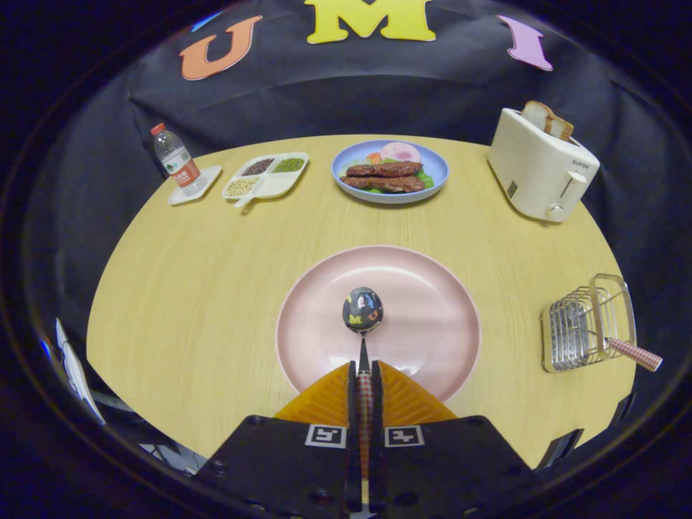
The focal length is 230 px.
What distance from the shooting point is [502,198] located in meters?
0.339

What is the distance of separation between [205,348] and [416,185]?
0.384 m

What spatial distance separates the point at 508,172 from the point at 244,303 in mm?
476

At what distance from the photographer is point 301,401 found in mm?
90

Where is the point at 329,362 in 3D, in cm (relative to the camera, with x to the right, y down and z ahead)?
(-1.9, 11.7, 21.0)

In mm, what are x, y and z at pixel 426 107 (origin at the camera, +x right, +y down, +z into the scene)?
(203, -488, 476)

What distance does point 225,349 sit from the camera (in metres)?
0.229

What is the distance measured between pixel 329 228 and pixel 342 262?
0.086 metres

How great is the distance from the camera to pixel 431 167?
1.254 feet

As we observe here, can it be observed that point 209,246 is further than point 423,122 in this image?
No

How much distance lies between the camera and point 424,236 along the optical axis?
0.990 feet

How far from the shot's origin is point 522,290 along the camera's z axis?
23.0 cm

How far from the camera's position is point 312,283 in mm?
254

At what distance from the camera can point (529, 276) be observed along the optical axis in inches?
9.44

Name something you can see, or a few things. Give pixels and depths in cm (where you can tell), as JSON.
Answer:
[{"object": "white toaster", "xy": [540, 169], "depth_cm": 21.8}, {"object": "small water bottle", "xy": [174, 157]}, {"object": "pink plate", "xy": [439, 289], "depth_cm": 24.0}, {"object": "wire cutlery holder", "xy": [587, 325]}, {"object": "blue plate", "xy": [435, 169], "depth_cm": 37.4}, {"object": "spoon", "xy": [363, 311]}]

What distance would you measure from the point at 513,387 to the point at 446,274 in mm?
172

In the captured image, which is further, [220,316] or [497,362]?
[220,316]

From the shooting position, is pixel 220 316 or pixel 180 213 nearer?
pixel 220 316
